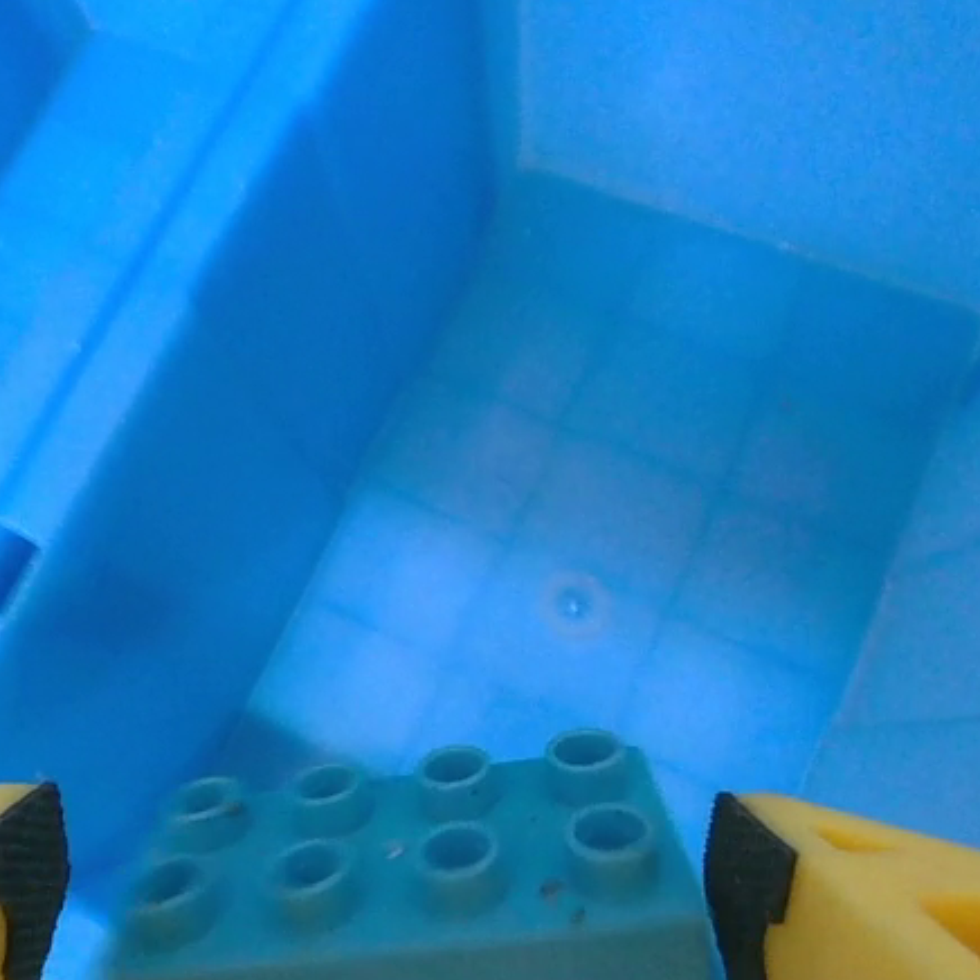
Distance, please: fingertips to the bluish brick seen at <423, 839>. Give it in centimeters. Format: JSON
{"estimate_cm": 0.5}
